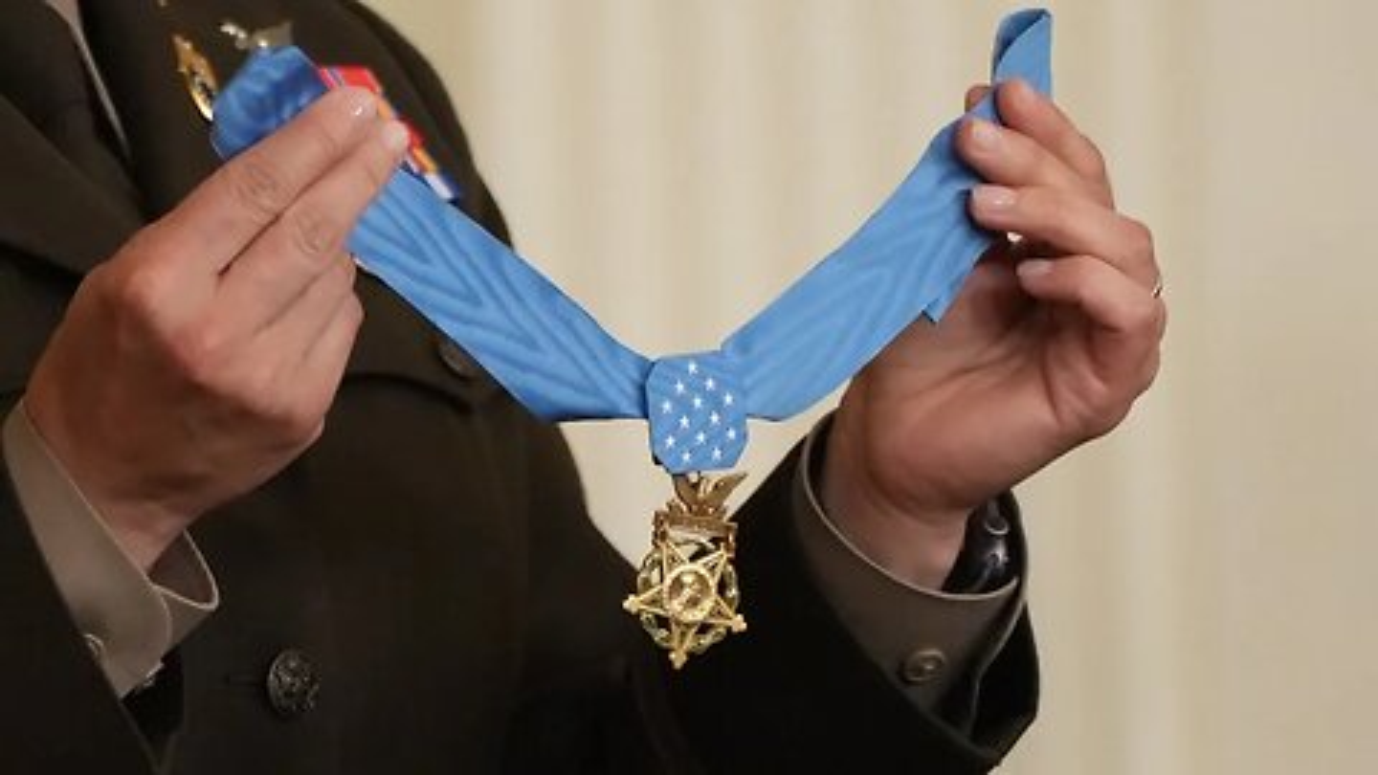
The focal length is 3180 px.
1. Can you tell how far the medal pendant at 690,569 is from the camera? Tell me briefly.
107.4 centimeters from the camera.
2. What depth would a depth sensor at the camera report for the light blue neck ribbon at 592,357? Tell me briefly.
It's about 109.5 centimeters away.
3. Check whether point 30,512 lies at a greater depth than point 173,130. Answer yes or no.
No
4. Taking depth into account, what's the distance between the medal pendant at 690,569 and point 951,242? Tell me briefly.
About 18.1 centimeters apart.
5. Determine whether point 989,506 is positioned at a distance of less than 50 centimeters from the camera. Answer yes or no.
No
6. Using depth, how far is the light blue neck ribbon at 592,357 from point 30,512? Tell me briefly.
Roughly 19.9 centimeters.
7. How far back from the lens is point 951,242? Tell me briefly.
117.5 centimeters from the camera.
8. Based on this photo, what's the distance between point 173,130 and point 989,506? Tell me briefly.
I'd say 35.0 centimeters.
